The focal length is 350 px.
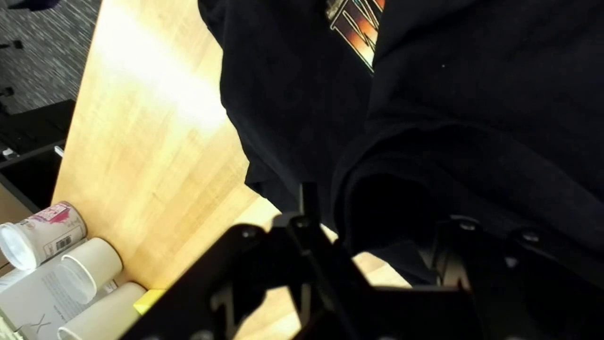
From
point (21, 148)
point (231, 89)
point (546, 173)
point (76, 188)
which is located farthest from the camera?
point (21, 148)

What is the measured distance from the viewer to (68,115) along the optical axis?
196.2cm

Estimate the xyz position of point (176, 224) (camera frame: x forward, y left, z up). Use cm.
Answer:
(47.4, 17.3, -7.4)

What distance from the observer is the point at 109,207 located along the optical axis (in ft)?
1.765

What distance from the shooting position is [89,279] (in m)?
0.565

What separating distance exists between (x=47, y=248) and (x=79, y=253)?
51mm

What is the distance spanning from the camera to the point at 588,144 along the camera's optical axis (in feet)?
0.640

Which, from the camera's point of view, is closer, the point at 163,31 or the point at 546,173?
the point at 546,173

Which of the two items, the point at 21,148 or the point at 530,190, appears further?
the point at 21,148

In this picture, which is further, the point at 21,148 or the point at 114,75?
the point at 21,148

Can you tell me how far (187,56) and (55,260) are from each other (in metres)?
0.470

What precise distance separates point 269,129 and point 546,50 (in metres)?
0.172

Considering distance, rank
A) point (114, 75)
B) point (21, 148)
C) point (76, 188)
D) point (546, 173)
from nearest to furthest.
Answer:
point (546, 173), point (114, 75), point (76, 188), point (21, 148)

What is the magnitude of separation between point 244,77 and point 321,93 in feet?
0.181

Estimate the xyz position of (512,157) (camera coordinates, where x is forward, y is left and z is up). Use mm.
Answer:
(192, -116, 7)

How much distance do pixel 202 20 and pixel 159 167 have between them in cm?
20.2

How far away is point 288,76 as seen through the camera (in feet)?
0.796

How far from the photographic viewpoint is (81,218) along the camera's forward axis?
1.958 ft

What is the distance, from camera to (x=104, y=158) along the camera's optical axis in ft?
1.584

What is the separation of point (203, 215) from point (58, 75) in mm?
2245

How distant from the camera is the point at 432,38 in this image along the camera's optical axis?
19.8 centimetres

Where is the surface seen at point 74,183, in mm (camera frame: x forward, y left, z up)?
(555, 366, -21)

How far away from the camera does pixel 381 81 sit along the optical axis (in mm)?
212
